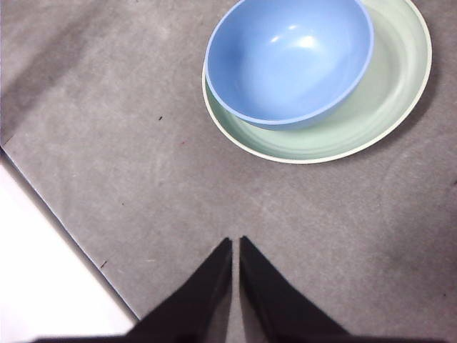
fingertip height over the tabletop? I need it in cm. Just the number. 15.4
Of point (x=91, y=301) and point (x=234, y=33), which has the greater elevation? point (x=234, y=33)
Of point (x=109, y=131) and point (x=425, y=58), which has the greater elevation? point (x=425, y=58)
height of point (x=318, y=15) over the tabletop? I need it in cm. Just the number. 2.9
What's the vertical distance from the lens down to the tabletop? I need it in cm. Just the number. 27.6
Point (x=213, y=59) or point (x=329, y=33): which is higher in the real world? point (x=213, y=59)
